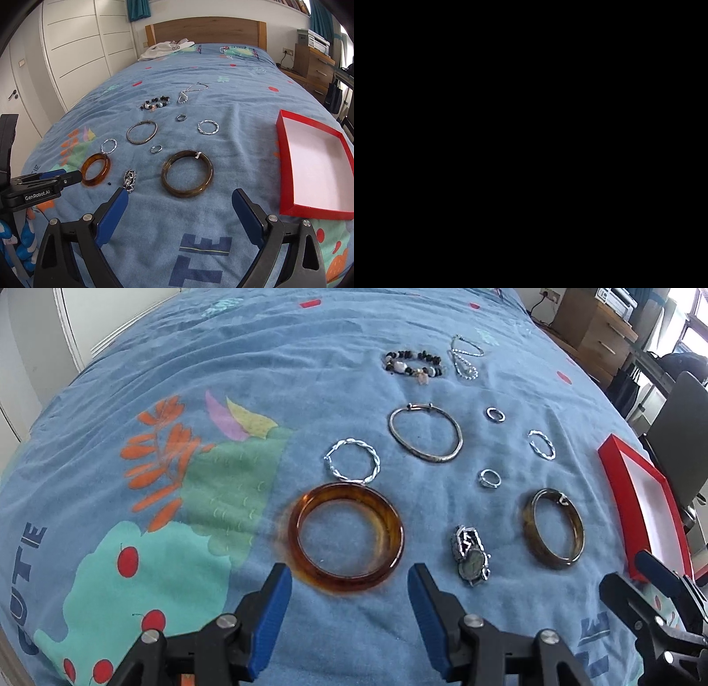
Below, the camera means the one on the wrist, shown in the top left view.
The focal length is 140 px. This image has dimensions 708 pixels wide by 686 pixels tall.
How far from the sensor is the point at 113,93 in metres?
0.483

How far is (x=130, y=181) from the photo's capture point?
0.200 meters

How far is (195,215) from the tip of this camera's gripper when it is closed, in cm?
4.9

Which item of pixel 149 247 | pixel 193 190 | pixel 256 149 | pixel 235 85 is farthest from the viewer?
pixel 235 85

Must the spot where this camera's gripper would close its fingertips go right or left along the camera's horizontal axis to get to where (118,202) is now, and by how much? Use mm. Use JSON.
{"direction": "left", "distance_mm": 48}

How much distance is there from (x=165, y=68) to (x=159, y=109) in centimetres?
50.9

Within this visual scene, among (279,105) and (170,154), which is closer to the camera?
(170,154)

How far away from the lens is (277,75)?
544mm

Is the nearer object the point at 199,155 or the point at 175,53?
the point at 199,155

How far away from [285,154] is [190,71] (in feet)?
1.818

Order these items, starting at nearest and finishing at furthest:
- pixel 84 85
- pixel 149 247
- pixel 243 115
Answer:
pixel 149 247 < pixel 243 115 < pixel 84 85

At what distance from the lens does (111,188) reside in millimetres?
195

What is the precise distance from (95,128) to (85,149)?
78 mm

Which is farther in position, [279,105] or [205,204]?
[279,105]

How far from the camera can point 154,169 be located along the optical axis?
20.9 centimetres

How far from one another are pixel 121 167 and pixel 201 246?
0.583 feet

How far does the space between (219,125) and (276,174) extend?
137 mm

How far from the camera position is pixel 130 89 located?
463 mm

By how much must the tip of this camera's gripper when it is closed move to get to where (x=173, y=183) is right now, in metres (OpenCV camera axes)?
(-0.011, 0.009, 0.057)

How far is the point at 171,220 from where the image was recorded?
0.492 feet

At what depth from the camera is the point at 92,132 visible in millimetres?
312

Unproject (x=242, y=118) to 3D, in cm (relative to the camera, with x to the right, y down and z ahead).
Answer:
(13.0, -6.8, 25.8)

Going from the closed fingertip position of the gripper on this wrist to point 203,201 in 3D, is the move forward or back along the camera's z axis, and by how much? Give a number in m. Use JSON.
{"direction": "forward", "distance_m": 0.032}

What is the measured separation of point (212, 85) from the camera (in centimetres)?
40.1

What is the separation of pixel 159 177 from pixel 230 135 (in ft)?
0.448

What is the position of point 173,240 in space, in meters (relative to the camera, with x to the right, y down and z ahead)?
(-0.008, 0.104, 0.133)

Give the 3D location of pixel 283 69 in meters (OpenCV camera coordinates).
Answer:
(1.198, -0.949, 1.020)
